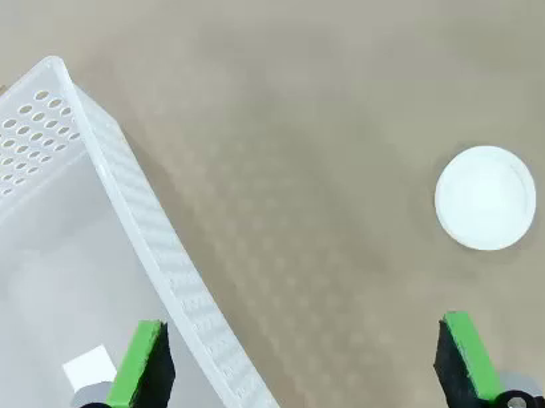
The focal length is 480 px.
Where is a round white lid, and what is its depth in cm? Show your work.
Position in the image: (487, 200)
Opposite edges: (485, 146), (485, 250)
Span in pixels = 250 - 146 = 104 px
Physical span ≈ 5.5 cm
Distance = focal length * physical span / span in pixels = 480 * 5.5 / 104 = 25.4 cm
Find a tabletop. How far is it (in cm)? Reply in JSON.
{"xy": [322, 41], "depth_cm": 26.9}
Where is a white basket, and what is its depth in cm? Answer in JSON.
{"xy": [154, 266], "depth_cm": 18.9}
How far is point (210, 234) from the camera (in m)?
0.259
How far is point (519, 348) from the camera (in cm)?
23.7
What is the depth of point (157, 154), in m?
0.268
